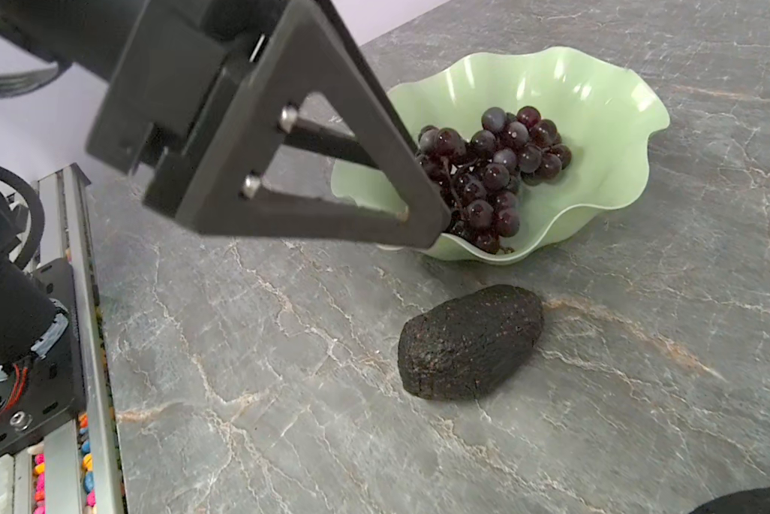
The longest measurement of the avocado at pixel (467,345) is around 8.2 cm.
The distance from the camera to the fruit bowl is 36.9 cm.
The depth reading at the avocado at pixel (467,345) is 26.1 cm.
